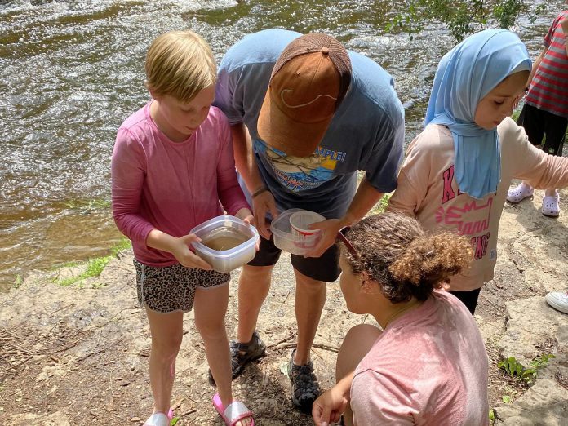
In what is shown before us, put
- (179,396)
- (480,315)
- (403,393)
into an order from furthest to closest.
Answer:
1. (480,315)
2. (179,396)
3. (403,393)

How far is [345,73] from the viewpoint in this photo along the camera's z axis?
1632mm

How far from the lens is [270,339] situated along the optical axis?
2.82 metres

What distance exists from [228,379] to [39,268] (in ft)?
6.77

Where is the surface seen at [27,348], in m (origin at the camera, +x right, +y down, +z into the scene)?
(-1.29, 0.68, 2.74)

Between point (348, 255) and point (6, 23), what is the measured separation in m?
7.48

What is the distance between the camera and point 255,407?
247 cm

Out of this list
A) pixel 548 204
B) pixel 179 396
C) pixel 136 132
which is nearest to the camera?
pixel 136 132

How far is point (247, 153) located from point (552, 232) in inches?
94.5

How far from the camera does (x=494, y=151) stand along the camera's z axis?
2055 mm

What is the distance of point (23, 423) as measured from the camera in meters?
2.38

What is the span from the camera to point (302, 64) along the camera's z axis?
1598mm

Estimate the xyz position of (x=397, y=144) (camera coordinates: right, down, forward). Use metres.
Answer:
(0.40, -0.24, 1.96)

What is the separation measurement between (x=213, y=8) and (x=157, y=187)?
23.0 feet

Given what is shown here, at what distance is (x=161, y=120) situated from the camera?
1.81m

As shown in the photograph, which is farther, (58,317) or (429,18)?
(429,18)

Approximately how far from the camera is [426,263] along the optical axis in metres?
1.61

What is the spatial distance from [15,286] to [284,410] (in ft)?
6.15

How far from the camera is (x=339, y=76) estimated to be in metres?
1.61

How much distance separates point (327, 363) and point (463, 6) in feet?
13.4

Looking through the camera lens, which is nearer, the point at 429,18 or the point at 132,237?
the point at 132,237

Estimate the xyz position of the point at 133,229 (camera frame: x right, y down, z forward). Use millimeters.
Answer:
(-501, 56, 1820)

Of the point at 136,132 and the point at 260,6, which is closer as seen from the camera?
the point at 136,132
